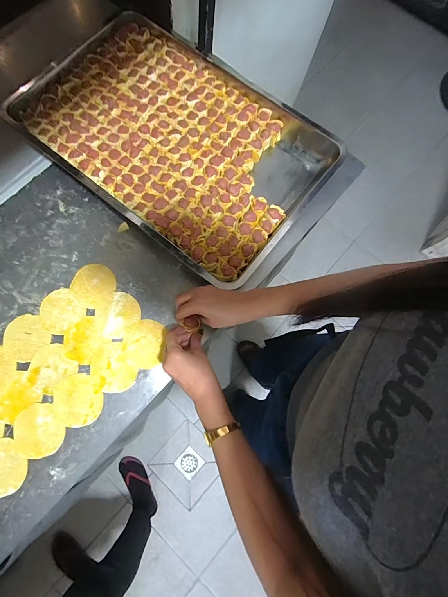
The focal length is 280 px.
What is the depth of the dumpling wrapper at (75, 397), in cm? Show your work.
Opposite edges: (77, 373), (77, 428)
Actual size ~ 9.3 cm
Apparent size = 428 - 373 = 55 px
Distance from the camera = focal length * actual size / apparent size = 280 * 9.3 / 55 = 47.3 cm
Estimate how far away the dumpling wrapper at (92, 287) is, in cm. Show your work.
Opposite edges: (69, 287), (116, 287)
Actual size ~ 8.8 cm
Apparent size = 116 - 69 = 47 px
Distance from the camera = focal length * actual size / apparent size = 280 * 8.8 / 47 = 52.4 cm
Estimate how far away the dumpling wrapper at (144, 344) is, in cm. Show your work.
Opposite edges: (145, 319), (145, 370)
Actual size ~ 9.0 cm
Apparent size = 370 - 319 = 51 px
Distance from the camera = focal length * actual size / apparent size = 280 * 9.0 / 51 = 49.4 cm
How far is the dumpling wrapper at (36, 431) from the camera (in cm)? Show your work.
Opposite edges: (40, 402), (40, 459)
Actual size ~ 9.3 cm
Apparent size = 459 - 402 = 57 px
Distance from the camera = focal length * actual size / apparent size = 280 * 9.3 / 57 = 45.7 cm
